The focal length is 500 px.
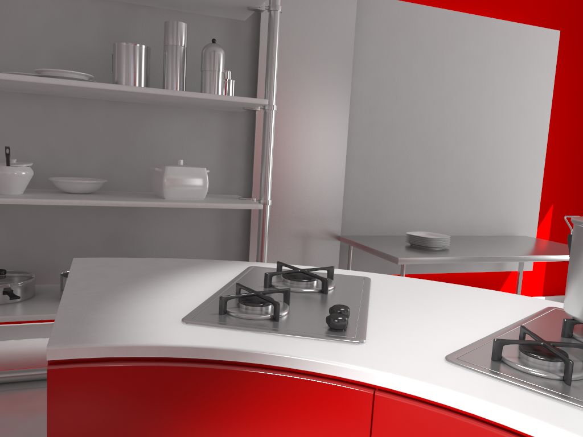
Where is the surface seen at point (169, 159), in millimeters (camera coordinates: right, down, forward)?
(-693, -339, 2877)

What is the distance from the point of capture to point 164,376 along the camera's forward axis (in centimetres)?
73

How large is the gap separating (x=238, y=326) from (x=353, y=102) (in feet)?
8.61

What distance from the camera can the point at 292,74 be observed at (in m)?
2.99

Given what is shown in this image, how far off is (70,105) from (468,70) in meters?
2.56

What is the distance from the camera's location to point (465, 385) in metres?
0.65

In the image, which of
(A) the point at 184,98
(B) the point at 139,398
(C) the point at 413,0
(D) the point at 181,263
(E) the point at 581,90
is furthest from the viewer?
(E) the point at 581,90

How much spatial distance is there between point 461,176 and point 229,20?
190 cm

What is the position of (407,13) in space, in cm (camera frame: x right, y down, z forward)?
(75, -133, 327)

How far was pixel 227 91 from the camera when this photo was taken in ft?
8.55

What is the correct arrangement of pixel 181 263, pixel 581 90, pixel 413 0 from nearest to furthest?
1. pixel 181 263
2. pixel 413 0
3. pixel 581 90

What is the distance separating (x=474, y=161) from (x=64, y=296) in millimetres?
3225

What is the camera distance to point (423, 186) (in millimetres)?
3481

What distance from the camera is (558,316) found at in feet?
3.19

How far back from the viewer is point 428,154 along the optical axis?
3.46 metres

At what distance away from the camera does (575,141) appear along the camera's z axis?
4.30 metres

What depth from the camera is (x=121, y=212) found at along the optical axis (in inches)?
111

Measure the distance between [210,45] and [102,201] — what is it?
0.88 meters

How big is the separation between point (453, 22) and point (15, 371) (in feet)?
10.9

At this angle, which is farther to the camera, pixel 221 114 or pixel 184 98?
pixel 221 114

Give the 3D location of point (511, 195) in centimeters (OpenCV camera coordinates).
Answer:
(164, -17, 375)

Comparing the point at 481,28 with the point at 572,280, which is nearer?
the point at 572,280

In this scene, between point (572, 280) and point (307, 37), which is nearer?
point (572, 280)
